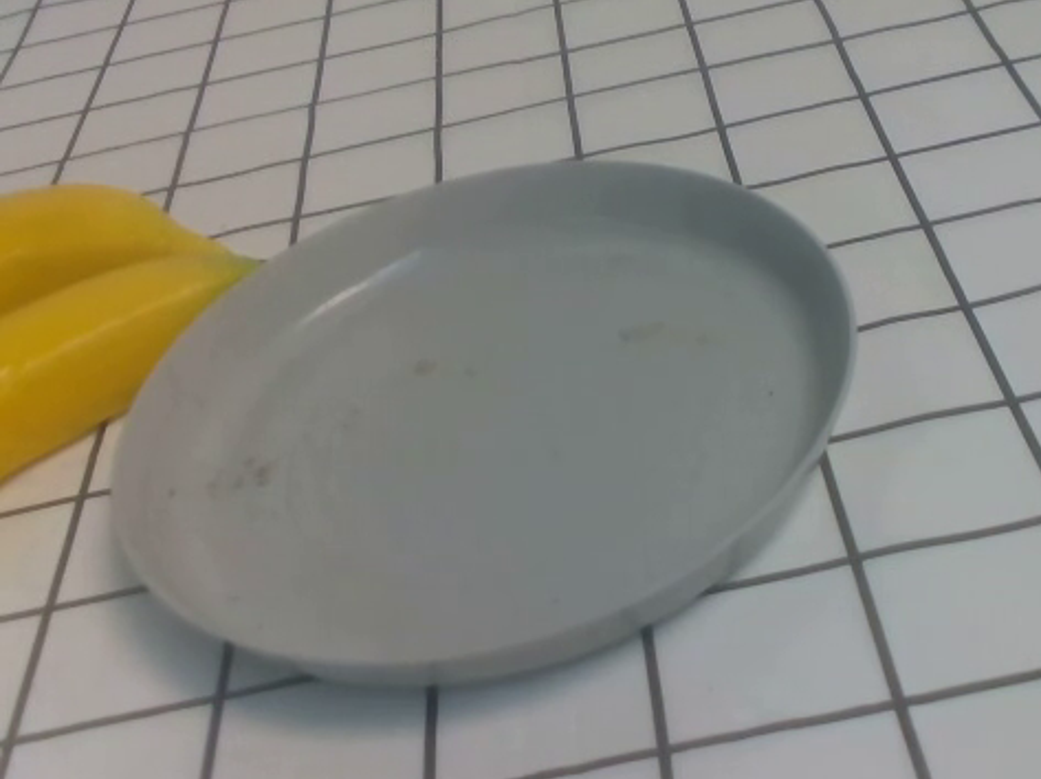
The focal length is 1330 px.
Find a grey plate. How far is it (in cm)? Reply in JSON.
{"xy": [485, 412], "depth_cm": 35.8}
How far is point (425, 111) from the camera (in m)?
0.50
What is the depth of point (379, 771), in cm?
28.3
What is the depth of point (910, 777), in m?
0.26
